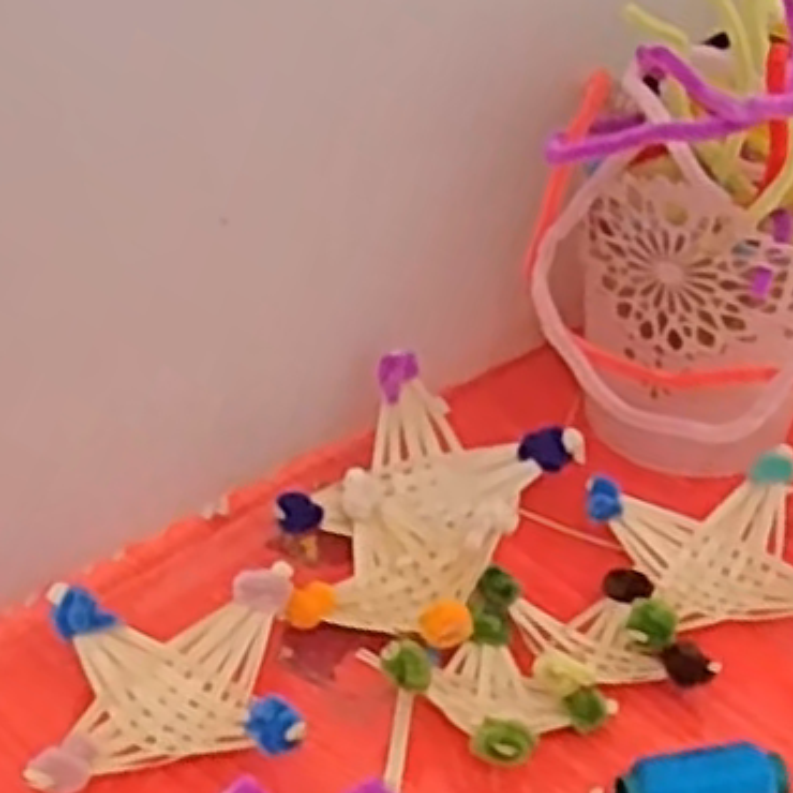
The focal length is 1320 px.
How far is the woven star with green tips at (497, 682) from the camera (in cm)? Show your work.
Edge pixels: (362, 657), (614, 712)
Real span: about 9.0 cm
Span in the image = sqrt((614 - 362)^2 + (712 - 657)^2) = 258 px
Depth = focal length * real span / span in the image = 1320 * 9.0 / 258 = 46.0 cm
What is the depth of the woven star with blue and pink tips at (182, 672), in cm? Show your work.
Edge pixels: (45, 748), (293, 748)
Real span: about 8.5 cm
Span in the image = 293 - 45 = 248 px
Depth = focal length * real span / span in the image = 1320 * 8.5 / 248 = 45.2 cm
